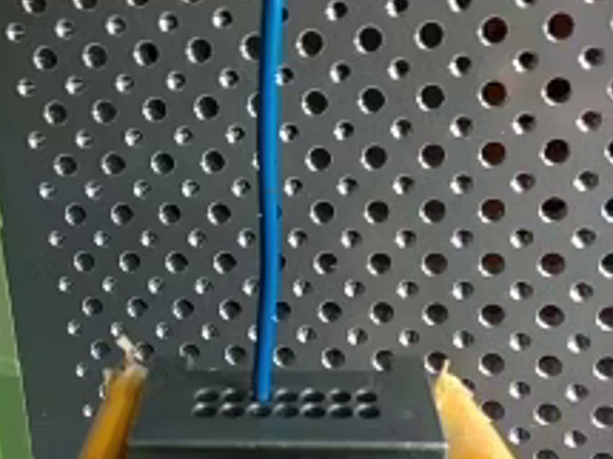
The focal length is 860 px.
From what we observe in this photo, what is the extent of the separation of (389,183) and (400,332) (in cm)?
5.8

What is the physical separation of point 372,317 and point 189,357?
7.9 cm

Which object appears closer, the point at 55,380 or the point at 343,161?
the point at 343,161

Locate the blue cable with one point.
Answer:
(266, 172)

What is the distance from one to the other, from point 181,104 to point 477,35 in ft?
0.35

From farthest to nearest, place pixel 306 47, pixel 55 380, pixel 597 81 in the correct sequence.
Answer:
1. pixel 55 380
2. pixel 306 47
3. pixel 597 81

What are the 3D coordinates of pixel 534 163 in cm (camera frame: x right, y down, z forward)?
(7.7, -2.2, 29.4)

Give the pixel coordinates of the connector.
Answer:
[289, 446]

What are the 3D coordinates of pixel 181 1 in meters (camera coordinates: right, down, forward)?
(-0.043, -0.079, 0.301)

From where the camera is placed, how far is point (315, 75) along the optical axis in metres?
0.30

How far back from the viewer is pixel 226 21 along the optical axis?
30.4cm

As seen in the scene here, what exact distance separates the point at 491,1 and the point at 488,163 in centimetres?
5.3

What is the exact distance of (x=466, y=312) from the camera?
1.040 ft

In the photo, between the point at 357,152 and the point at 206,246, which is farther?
the point at 206,246

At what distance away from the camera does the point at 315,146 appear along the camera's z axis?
0.31 metres

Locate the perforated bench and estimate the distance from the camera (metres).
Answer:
[591,200], 0.294 metres

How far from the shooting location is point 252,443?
0.10 meters

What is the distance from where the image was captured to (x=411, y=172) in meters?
0.30

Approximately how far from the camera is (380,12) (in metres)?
0.29

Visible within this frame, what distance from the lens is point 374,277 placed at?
0.32 m
